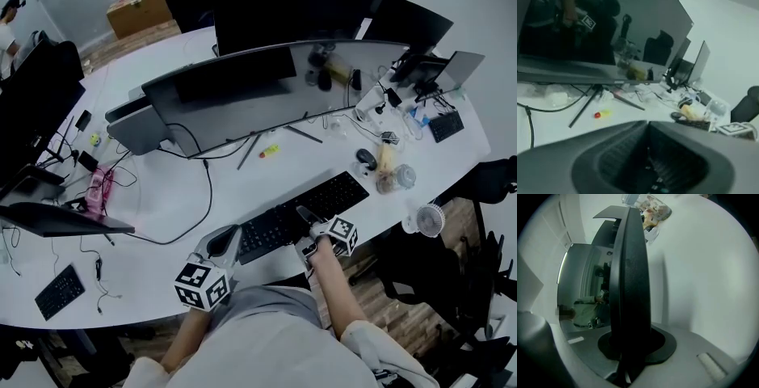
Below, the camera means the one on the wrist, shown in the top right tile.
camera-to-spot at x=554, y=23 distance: 0.2 m
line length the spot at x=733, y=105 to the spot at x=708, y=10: 2.1 m
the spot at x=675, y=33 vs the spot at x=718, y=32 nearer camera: The spot at x=675, y=33
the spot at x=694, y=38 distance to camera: 2.5 m
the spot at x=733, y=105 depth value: 2.3 m
